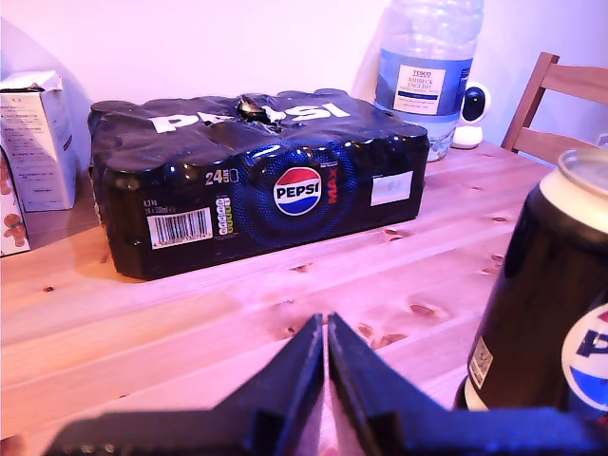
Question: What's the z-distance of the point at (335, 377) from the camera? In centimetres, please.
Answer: ~11 cm.

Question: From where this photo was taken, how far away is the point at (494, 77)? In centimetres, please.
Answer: ~92 cm.

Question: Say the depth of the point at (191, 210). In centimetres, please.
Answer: ~43 cm.

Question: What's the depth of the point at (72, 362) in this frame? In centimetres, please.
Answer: ~35 cm.

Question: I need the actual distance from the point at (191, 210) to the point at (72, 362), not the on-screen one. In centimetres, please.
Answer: ~17 cm.

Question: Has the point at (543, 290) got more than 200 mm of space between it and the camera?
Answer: Nope.

